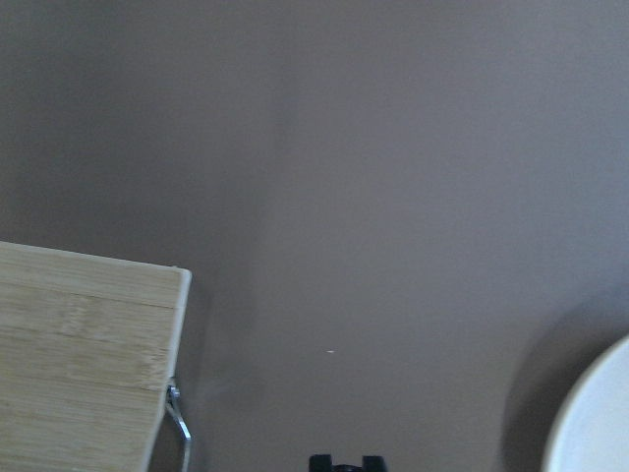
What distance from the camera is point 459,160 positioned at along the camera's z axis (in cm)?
27.1

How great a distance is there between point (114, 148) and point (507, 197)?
0.232 m

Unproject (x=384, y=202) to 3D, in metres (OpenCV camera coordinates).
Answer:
(0.041, -0.022, 0.269)

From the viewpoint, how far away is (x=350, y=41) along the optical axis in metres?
0.269

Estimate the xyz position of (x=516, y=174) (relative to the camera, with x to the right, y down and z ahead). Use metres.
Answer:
(0.120, -0.038, 0.272)

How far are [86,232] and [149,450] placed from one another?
12.7 cm

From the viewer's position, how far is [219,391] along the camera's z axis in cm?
26.4

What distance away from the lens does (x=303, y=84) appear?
0.268 m

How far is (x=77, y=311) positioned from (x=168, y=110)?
0.404ft

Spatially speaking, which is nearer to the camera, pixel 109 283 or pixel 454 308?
pixel 109 283

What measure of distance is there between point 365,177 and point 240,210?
2.98 inches

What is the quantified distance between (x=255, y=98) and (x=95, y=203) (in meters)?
0.110

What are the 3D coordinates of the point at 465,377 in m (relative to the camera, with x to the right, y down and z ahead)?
(0.089, 0.082, 0.270)

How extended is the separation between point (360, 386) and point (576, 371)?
130mm

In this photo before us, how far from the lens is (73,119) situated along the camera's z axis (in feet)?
0.862

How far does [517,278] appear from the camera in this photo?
272 millimetres

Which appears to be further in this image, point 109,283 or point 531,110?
point 531,110

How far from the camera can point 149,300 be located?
0.819ft

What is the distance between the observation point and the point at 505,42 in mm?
272

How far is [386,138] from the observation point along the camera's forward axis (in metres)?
0.269
